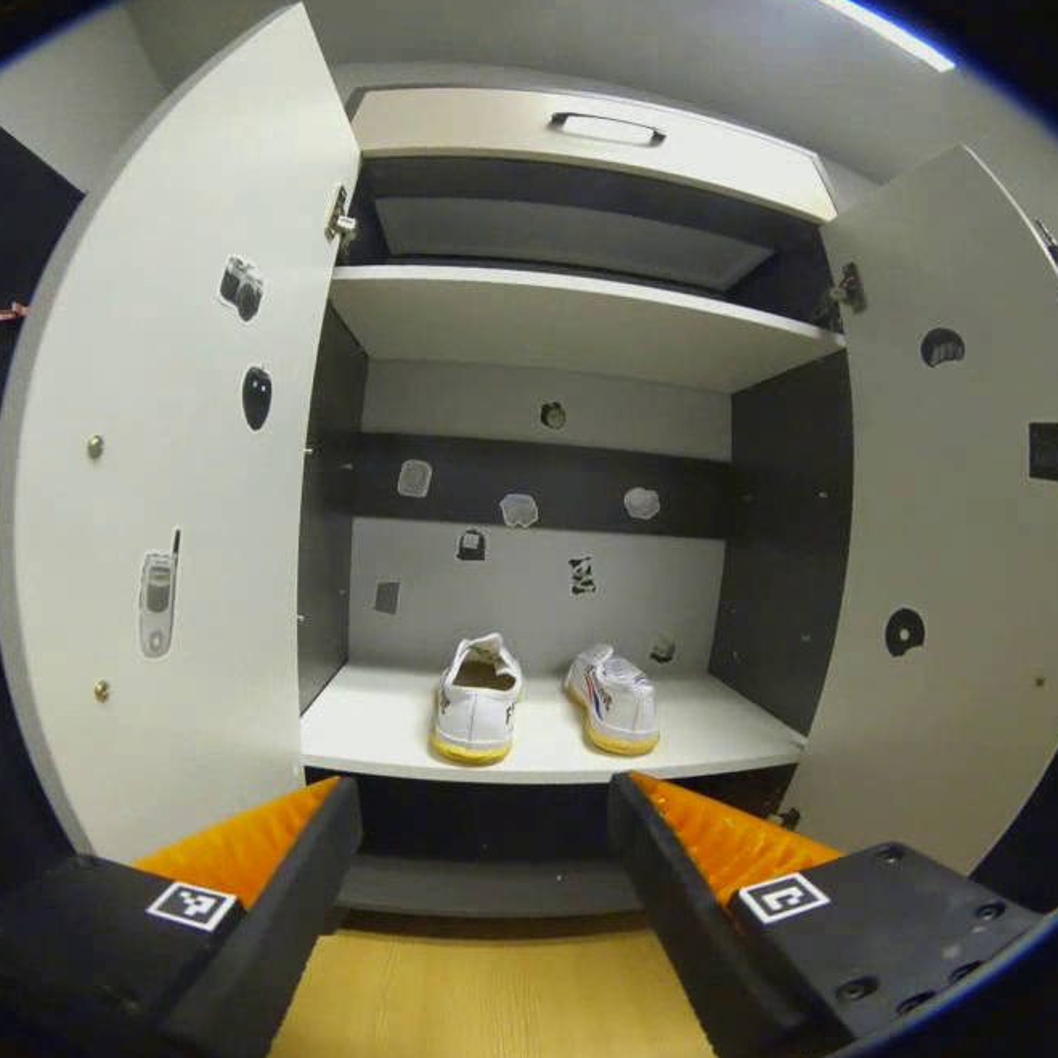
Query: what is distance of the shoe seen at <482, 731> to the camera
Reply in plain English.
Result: The shoe seen at <482, 731> is at a depth of 38.7 centimetres.
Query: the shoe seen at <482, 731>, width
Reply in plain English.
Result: The width of the shoe seen at <482, 731> is 6.4 centimetres.
